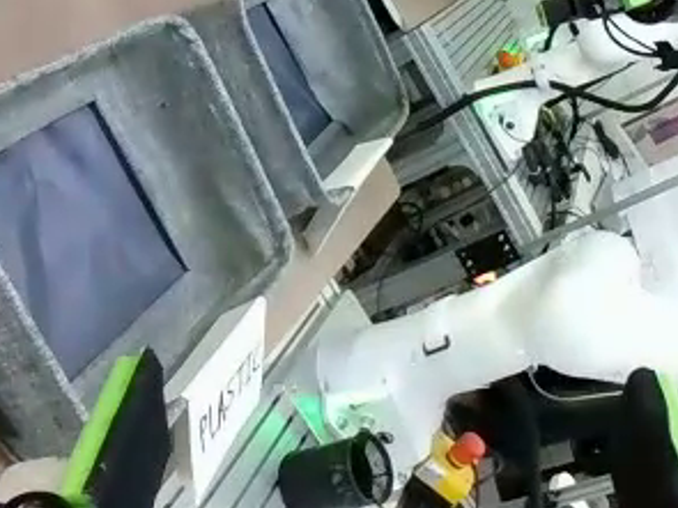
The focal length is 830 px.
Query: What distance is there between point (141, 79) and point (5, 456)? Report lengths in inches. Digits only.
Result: 12.4
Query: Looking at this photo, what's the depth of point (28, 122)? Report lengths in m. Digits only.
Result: 0.569
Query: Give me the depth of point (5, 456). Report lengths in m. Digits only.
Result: 0.476
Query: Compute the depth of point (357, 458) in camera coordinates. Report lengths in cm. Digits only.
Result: 90.8
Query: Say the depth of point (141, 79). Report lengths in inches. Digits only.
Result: 25.1
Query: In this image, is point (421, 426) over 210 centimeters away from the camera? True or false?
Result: False.
